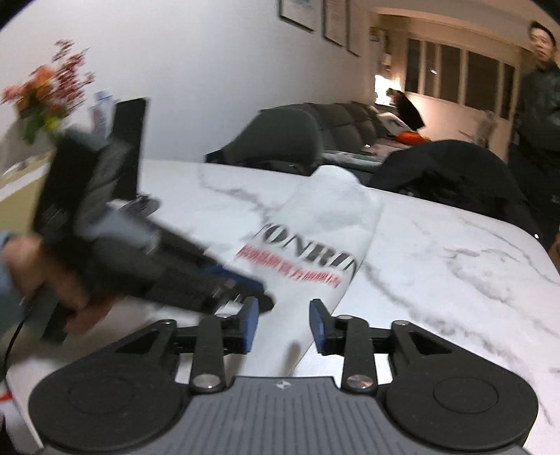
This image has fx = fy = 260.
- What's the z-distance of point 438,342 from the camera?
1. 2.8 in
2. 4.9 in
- 1. 2.8 in
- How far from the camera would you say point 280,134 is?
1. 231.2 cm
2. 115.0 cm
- 2. 115.0 cm
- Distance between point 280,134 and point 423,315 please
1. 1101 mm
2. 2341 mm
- 1. 1101 mm
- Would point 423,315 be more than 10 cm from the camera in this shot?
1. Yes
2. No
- 1. Yes
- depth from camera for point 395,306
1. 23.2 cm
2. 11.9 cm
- 1. 23.2 cm
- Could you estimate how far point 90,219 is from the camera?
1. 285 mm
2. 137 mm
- 2. 137 mm
